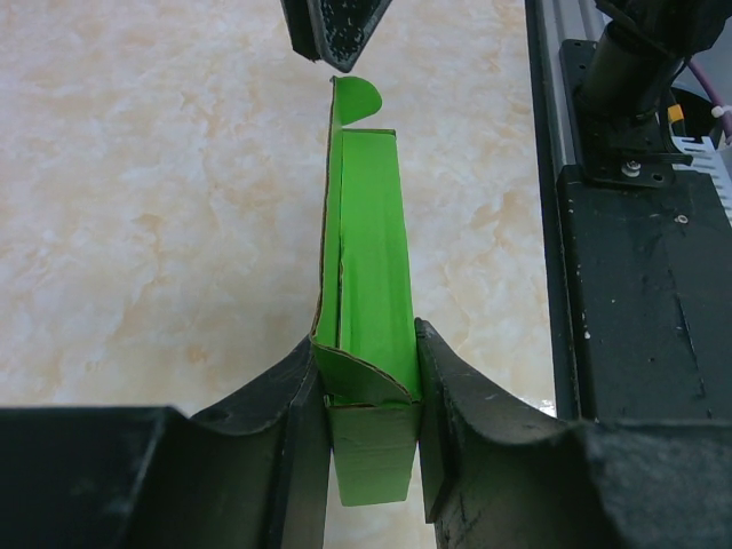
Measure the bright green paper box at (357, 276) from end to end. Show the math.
Real span ≈ 16.4 cm
Edges: (338, 77), (379, 502)
Apparent span = sqrt((379 - 338)^2 + (502 - 77)^2) = 427 px
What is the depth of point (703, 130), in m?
0.38
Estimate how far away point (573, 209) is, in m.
0.33
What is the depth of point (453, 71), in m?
0.43
